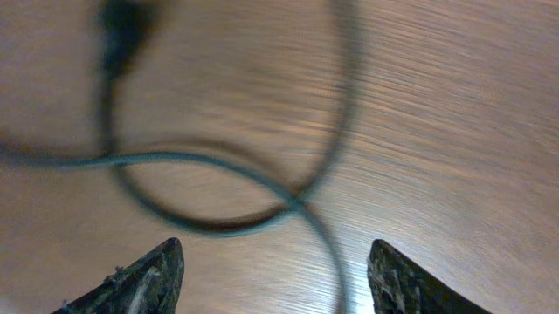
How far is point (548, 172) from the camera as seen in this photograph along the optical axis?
15.2 cm

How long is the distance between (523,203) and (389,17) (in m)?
0.125

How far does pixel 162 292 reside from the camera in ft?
0.255

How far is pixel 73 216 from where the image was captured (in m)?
0.161

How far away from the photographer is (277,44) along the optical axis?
14.9 centimetres

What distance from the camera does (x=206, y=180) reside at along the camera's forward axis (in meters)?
0.157

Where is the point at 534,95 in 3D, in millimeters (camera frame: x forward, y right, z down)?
(148, 136, -32)

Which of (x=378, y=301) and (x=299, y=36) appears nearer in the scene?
(x=378, y=301)

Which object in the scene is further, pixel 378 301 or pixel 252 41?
pixel 252 41

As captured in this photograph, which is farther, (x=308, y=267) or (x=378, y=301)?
(x=308, y=267)

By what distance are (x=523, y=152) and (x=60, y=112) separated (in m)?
0.254

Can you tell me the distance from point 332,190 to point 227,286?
0.268 feet

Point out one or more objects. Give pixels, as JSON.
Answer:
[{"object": "cables", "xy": [158, 157]}]

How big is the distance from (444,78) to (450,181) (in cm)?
5.6

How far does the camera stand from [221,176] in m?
0.157

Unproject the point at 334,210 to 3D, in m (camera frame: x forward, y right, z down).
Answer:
(0.157, 0.032, 0.030)

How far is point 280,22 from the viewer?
5.82 inches

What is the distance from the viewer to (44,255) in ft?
0.537
